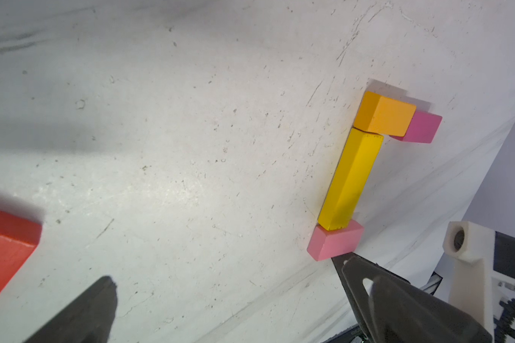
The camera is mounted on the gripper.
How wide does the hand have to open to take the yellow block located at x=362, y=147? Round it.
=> roughly 3 centimetres
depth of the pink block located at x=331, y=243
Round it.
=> roughly 25 centimetres
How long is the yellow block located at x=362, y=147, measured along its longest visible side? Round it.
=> roughly 9 centimetres
